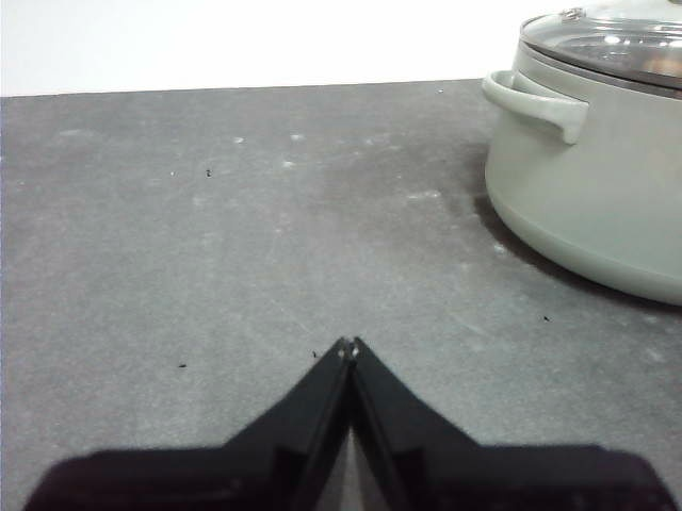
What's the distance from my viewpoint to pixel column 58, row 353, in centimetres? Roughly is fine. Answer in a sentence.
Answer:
The camera sees pixel column 58, row 353 at a depth of 27 cm.
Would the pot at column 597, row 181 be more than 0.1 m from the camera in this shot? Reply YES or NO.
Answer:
YES
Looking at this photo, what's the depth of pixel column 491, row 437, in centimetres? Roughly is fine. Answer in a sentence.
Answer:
The estimated depth of pixel column 491, row 437 from the camera is 24 cm.
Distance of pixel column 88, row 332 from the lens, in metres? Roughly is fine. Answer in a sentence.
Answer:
Pixel column 88, row 332 appears at a camera distance of 0.29 m.
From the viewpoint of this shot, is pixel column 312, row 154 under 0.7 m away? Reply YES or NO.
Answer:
YES
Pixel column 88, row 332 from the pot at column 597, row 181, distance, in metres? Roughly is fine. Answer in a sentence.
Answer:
The 3D distance between pixel column 88, row 332 and the pot at column 597, row 181 comes to 0.31 m.
